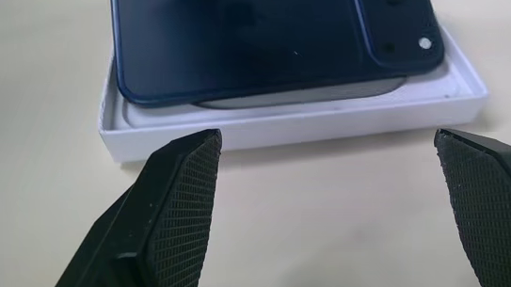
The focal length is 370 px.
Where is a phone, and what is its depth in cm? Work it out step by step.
Pixel: (340, 24)
Opposite edges: (114, 34), (431, 5)
Span in pixels = sqrt((431 - 114)^2 + (34 - 5)^2) = 318 px
Real span ≈ 15.5 cm
Depth = focal length * real span / span in pixels = 370 * 15.5 / 318 = 18.0 cm
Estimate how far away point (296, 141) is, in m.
0.165
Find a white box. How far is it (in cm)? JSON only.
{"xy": [256, 125], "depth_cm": 15.3}
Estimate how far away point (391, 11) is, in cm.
18.7
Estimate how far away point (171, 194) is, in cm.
6.6
